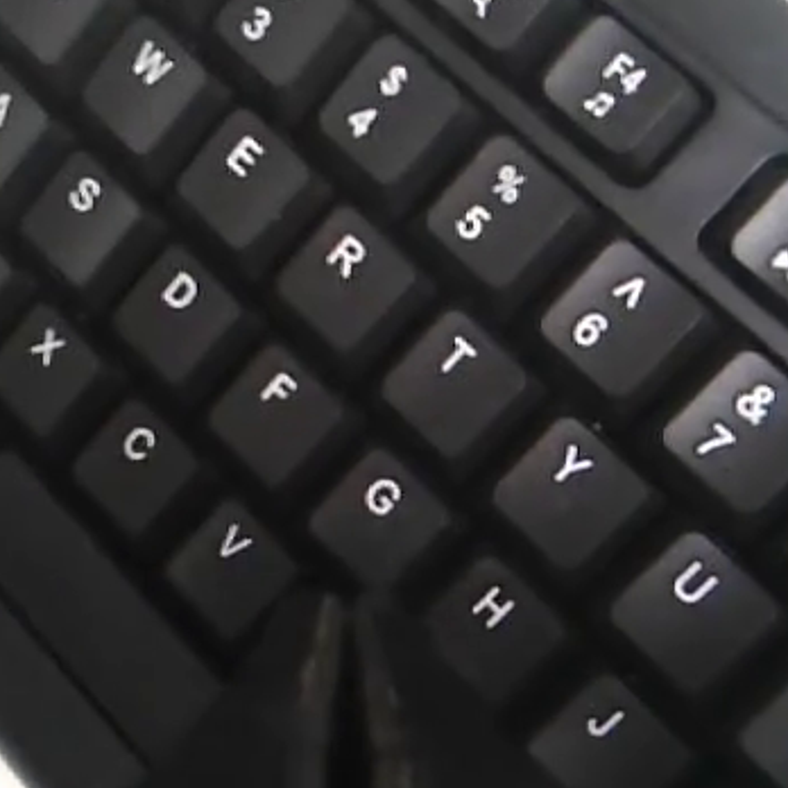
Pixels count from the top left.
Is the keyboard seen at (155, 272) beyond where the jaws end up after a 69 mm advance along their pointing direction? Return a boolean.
false
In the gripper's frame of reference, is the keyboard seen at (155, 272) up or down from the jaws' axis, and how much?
up 40 mm
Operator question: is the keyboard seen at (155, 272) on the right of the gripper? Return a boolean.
false
